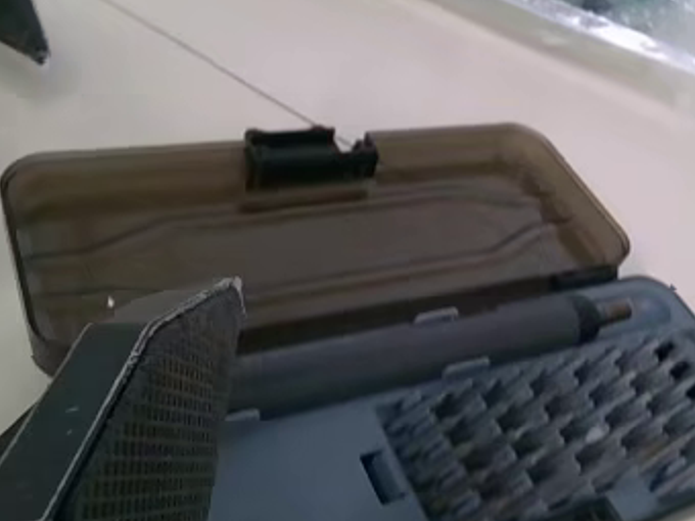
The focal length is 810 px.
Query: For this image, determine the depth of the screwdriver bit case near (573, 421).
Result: Approximately 232 millimeters.
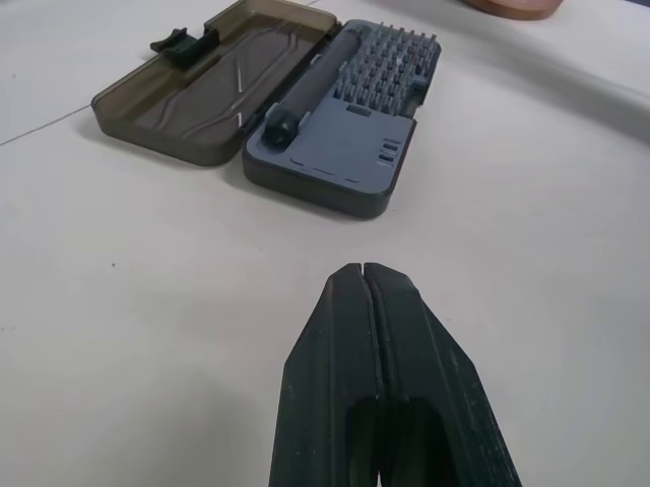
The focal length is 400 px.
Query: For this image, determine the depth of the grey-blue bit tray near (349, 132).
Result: Approximately 213 millimeters.
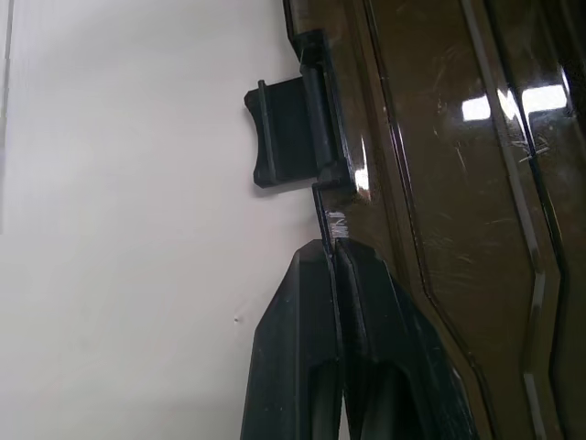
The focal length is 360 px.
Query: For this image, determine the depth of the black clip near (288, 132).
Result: Approximately 118 millimeters.
